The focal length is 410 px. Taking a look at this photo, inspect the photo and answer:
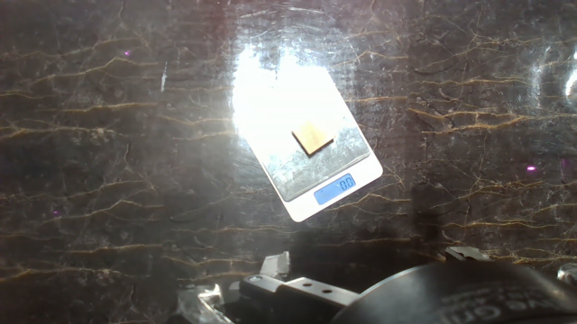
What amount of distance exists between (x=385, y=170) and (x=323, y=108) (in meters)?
0.09

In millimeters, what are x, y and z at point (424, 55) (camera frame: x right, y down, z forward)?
(133, -112, 419)

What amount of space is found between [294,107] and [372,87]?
8.3 cm

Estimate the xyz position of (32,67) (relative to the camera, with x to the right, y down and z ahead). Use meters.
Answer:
(-0.271, -0.101, 0.424)

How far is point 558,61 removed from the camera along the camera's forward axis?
418mm

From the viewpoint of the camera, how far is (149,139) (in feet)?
1.39

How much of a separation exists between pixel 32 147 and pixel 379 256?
1.239ft

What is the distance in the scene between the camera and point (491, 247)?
42.2 centimetres

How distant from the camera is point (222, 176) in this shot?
424 millimetres

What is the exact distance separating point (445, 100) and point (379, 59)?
0.263 feet

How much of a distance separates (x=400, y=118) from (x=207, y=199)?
217 mm

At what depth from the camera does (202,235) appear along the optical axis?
1.396 feet

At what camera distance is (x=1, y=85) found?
0.42 m

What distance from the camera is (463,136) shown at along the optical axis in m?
0.42

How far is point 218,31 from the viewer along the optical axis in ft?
1.38

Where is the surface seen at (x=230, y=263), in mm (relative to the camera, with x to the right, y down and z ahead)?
(-67, 103, 426)

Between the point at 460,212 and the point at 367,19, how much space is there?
0.724 feet

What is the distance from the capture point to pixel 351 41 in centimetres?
41.9
